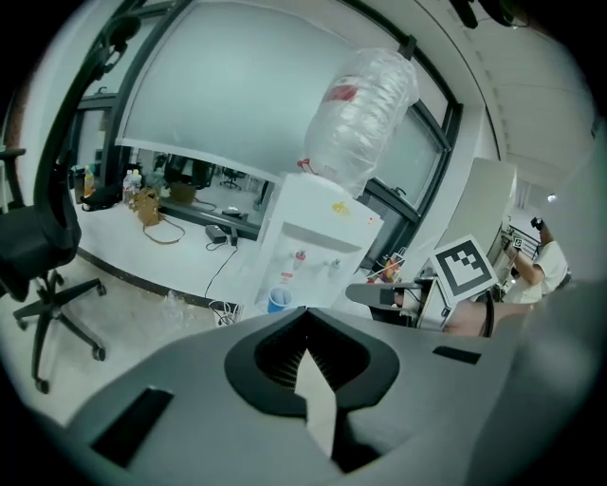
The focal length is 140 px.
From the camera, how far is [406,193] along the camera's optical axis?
1131 mm

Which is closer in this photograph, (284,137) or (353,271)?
(353,271)

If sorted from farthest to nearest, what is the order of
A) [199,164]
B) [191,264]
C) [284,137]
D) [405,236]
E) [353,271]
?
[405,236]
[199,164]
[284,137]
[191,264]
[353,271]

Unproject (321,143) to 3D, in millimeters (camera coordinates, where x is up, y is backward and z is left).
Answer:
(260, -338, -44)

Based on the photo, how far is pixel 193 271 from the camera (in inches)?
23.17

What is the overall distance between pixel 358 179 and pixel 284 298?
406mm

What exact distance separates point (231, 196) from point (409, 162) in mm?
1548

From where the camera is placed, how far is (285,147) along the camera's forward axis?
78.3 centimetres

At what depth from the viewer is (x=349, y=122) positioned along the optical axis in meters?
0.29

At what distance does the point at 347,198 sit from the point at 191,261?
71.7 centimetres

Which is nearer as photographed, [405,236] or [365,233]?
[365,233]

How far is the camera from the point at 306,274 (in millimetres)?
439

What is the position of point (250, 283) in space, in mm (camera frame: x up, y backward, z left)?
(-118, -375, 149)

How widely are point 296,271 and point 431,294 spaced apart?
34.7 centimetres

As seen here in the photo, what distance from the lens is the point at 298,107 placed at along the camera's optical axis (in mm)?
677

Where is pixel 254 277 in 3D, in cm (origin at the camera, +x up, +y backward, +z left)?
(-9.9, -36.9, 13.5)

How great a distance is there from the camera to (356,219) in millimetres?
352

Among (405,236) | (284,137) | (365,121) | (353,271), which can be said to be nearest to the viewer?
(365,121)

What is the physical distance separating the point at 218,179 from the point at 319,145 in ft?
3.39

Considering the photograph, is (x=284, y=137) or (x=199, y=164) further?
(x=199, y=164)

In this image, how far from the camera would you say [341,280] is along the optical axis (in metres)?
0.46

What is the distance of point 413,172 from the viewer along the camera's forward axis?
1049mm

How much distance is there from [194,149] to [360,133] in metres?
0.91
